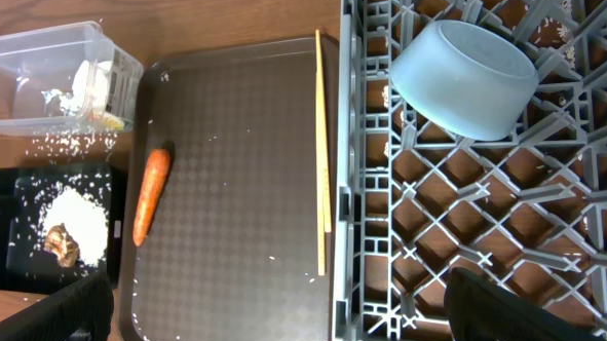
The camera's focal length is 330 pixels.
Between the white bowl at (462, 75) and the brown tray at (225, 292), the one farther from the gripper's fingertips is the brown tray.
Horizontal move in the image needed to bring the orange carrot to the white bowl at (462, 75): right.
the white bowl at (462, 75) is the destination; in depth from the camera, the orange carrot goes closer
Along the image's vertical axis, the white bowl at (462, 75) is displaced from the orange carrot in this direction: up.
